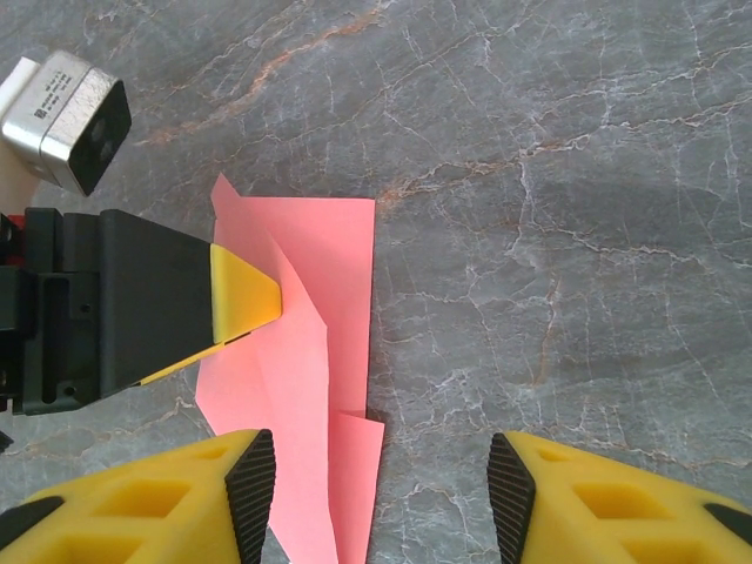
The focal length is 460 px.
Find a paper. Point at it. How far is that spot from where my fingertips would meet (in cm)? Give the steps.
Where the fingertips would meet: at (382, 450), depth ≈ 9.3 cm
Paper: at (290, 378), depth ≈ 20.7 cm
Ahead = object depth - fingertip depth = 20.7 - 9.3 = 11.4 cm
Right of the fingertips ≈ -4.1 cm
Down from the fingertips ≈ 1.0 cm
Total distance = sqrt(ahead^2 + right^2 + down^2) = sqrt(11.4^2 + (-4.1)^2 + 1.0^2) = 12.2 cm
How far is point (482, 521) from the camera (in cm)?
17.3
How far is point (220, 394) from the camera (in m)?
0.229
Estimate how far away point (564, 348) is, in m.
0.171
